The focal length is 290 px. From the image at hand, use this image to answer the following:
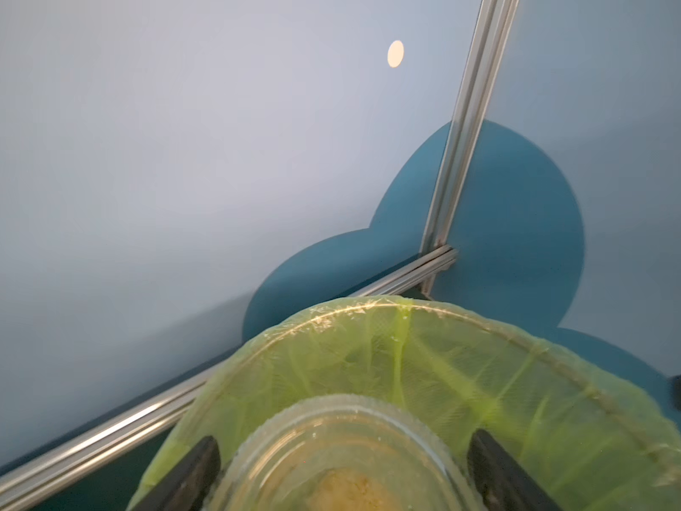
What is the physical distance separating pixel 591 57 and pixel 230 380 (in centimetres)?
46.4

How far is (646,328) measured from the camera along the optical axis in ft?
1.13

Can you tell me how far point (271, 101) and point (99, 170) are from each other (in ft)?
0.50

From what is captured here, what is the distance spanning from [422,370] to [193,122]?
26.5 cm

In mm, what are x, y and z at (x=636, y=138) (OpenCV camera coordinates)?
(313, -115, 311)

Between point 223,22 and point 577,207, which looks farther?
point 577,207

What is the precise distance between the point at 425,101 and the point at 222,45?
0.25m

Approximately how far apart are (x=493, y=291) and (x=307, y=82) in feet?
1.38

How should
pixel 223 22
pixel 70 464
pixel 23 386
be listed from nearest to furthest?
pixel 223 22 < pixel 23 386 < pixel 70 464

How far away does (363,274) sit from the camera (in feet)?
1.62

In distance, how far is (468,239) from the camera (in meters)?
0.50

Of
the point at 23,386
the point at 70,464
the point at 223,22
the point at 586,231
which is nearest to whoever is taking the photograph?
the point at 223,22

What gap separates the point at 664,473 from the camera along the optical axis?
0.406 ft

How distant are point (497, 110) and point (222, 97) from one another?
35.9 cm

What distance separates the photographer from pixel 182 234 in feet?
0.95

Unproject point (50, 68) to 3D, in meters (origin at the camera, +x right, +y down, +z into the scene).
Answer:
(-0.183, -0.110, 0.190)

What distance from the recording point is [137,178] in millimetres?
244

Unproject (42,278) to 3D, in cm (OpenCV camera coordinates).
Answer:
(-24.4, 1.8, 23.3)

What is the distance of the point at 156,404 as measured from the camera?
345 mm

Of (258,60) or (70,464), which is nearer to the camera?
(258,60)

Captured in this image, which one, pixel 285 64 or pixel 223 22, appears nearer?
pixel 223 22

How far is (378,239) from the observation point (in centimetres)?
47.0

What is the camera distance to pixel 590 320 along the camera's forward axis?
39.1cm
